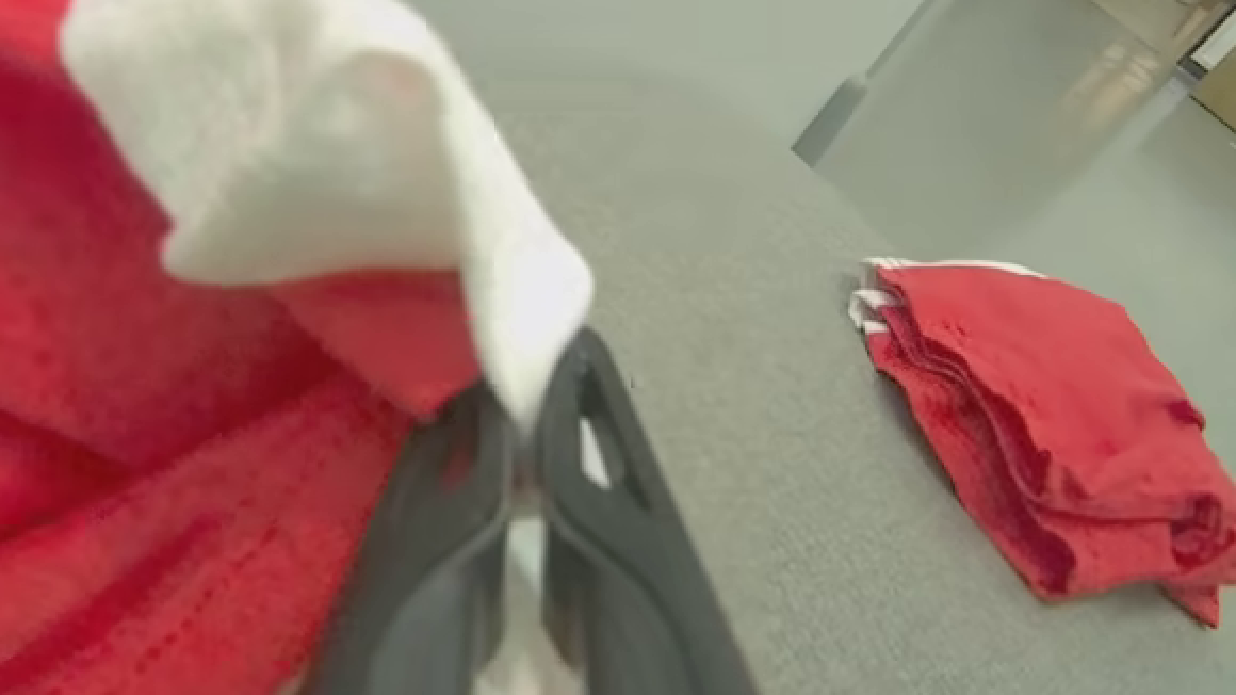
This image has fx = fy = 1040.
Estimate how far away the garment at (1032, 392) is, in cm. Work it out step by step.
Actual size ≈ 17.0 cm
Edge pixels: (937, 265), (1208, 626)
Apparent size = √((1208 - 937)² + (626 - 265)²) = 451 px
Distance = focal length × actual size / apparent size = 1040 × 17.0 / 451 = 39.2 cm
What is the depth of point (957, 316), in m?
0.40
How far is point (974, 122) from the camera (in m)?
2.19
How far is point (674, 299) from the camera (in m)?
0.36
